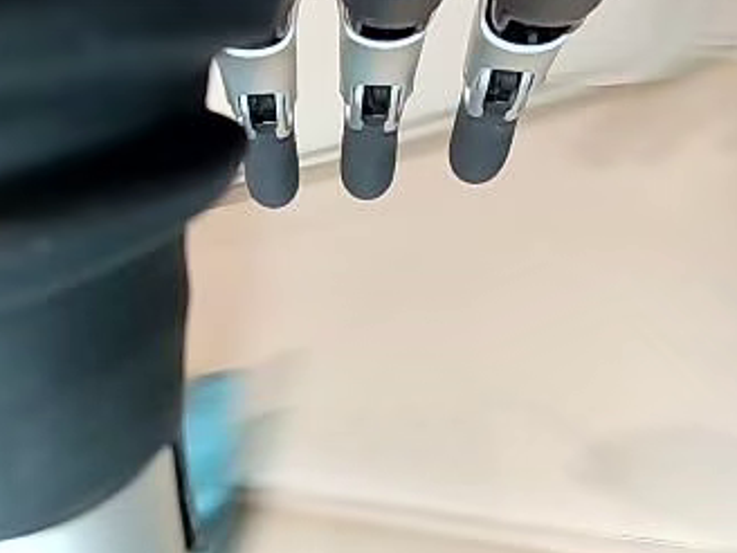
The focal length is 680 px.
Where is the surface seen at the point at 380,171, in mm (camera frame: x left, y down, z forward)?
(-3, -25, 163)

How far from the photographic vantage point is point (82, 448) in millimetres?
63

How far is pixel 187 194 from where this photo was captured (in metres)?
0.060

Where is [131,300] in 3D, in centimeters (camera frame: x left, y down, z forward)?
(2.2, 0.2, 6.1)

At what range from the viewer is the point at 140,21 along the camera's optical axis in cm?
5.1

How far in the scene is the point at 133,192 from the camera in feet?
0.184

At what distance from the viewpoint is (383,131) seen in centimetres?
15.2

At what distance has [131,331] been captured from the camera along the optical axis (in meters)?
0.062

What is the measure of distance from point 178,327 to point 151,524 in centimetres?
2.4

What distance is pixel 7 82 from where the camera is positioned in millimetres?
46

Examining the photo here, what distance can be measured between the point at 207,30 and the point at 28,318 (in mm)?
29

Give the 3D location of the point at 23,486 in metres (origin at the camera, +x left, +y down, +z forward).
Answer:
(0.032, 0.019, 0.061)

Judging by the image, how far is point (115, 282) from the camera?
5.9 cm

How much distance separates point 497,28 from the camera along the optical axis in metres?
0.104

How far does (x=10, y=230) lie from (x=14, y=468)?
24mm
